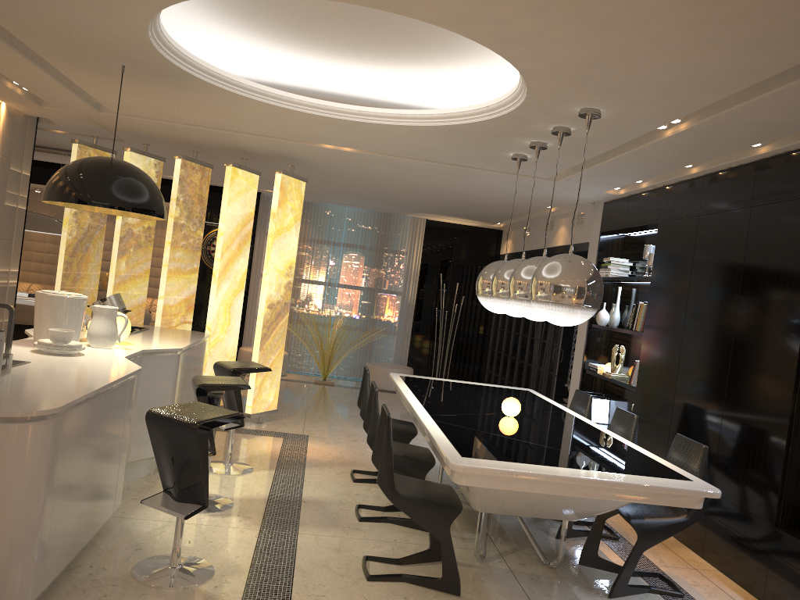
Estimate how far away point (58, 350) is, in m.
3.878
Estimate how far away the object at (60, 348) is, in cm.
389.5
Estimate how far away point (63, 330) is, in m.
3.869
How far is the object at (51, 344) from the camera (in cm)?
389.4
